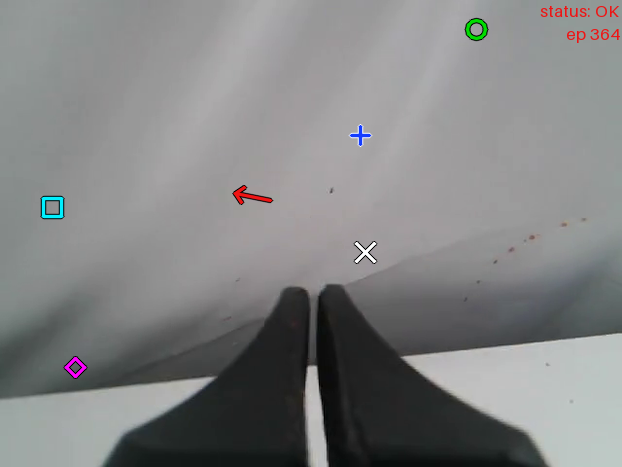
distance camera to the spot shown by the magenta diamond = 0.596 meters
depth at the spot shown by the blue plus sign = 0.481 meters
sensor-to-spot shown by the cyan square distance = 0.475 meters
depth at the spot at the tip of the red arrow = 0.495 meters
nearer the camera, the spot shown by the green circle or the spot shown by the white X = The spot shown by the green circle
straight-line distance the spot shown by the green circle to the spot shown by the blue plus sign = 0.142 meters
